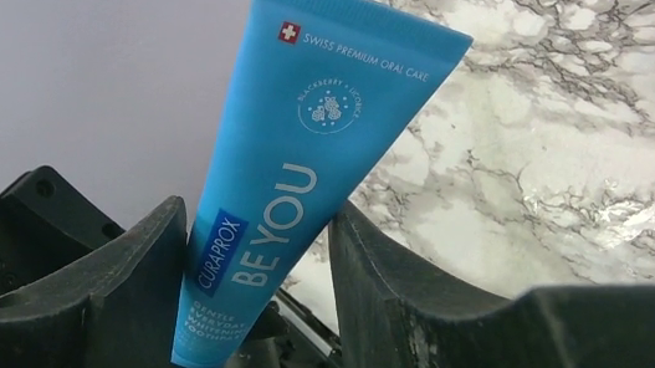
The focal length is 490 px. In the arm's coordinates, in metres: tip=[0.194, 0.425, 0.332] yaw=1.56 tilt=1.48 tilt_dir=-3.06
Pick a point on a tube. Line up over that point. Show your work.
Tube: at (338, 67)
Going straight down, the gripper lands at: (601, 341)
Gap right in the picture ≈ 0.058 m, ignoring height (the point only appears left of the landing spot because of the viewpoint)
Gap up in the picture ≈ 0.001 m
Picture right, in the arm's axes = (cos(yaw), sin(yaw)) = (cos(1.56), sin(1.56)) = (0.011, 1.000)
Picture up, in the arm's axes = (-sin(yaw), cos(yaw)) = (-1.000, 0.011)
Move = gap right × picture right + gap up × picture up = 0.058 × (0.011, 1.000) + 0.001 × (-1.000, 0.011) = (0.000, 0.058) m
Goal = tip + move = (0.194, 0.425) + (0.000, 0.058) = (0.194, 0.483) m
Length of the move = √(0.000² + 0.058²) = 0.058 m
Lined up before moving (within 0.02 m)? 0.058 ≥ 0.02, so no
